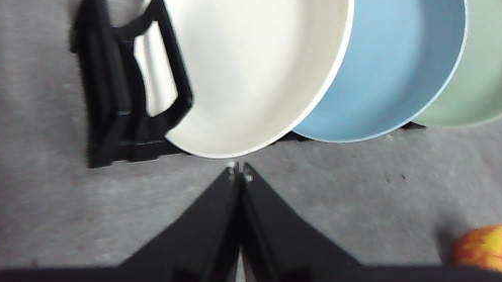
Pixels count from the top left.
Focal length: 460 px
What vertical correction in the tool frame aligns the tool tip with the apple near <496, 247>? In cm, please.

Down: 21.1 cm

Horizontally speaking, is the light blue plate near <408, 34> right of the tool tip? Answer yes or no.

Yes

Could you work out how far sideways the hand needs to shift to line up with the apple near <496, 247>? In cm, please.

Right: 23.2 cm

Estimate how much forward motion is left before the fingertips draw level with the apple near <496, 247>. In cm, please.

Approx. 22.5 cm

Would the gripper still be short of the light blue plate near <408, 34> after advancing 60 cm in the direction it points? Answer yes or no.

No

